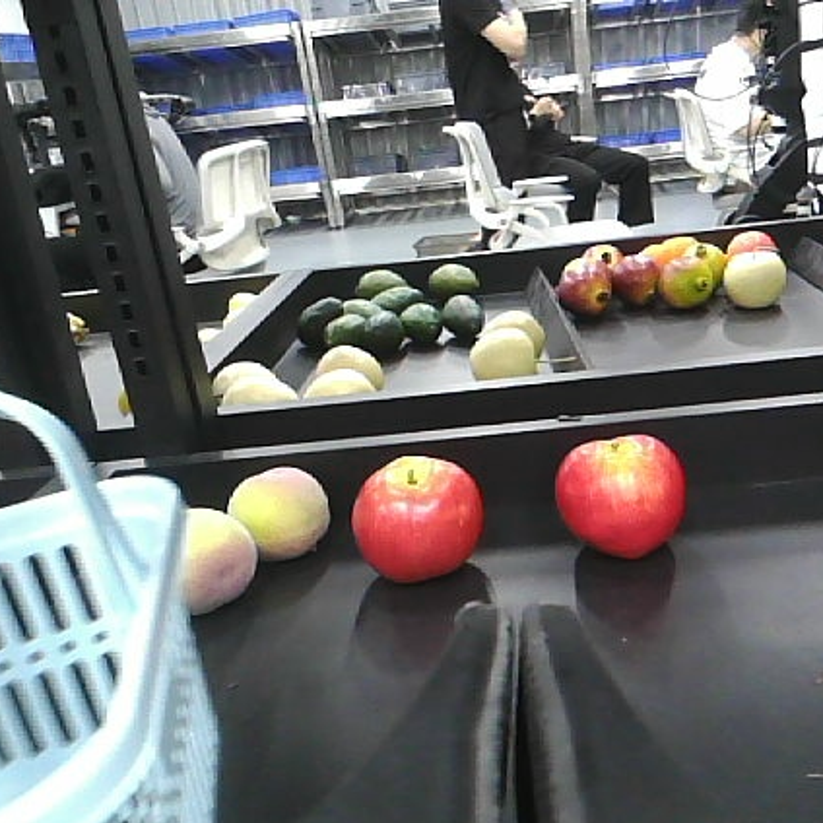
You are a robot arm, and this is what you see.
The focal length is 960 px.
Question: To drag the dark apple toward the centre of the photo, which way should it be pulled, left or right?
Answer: Left

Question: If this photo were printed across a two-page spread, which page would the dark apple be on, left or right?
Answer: Right

